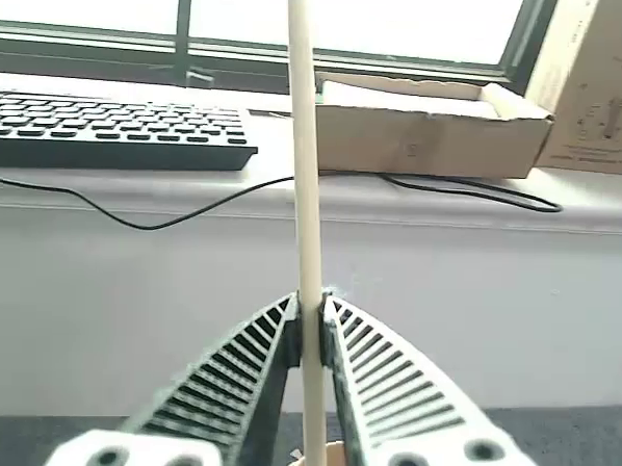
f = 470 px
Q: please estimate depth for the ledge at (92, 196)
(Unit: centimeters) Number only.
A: 31.5
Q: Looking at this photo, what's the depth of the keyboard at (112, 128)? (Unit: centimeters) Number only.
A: 32.8
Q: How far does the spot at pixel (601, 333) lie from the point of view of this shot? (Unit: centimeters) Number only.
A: 47.6
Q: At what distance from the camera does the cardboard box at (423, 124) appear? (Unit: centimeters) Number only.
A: 34.2
